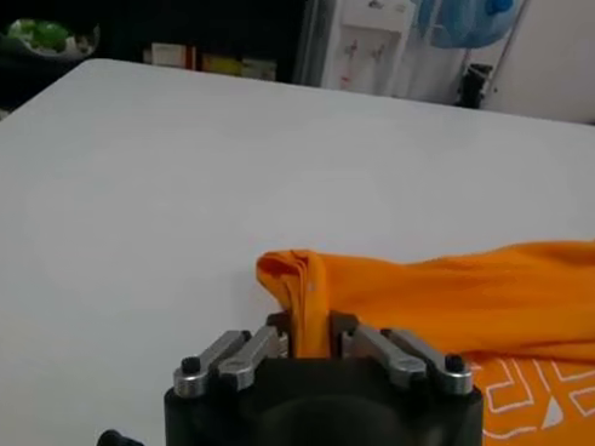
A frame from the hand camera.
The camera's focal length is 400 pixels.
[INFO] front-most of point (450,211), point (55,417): Point (55,417).
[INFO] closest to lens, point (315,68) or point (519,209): Point (519,209).
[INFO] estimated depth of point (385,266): 27.0 centimetres.
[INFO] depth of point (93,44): 159.6 centimetres.
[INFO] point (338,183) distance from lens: 38.0 centimetres.
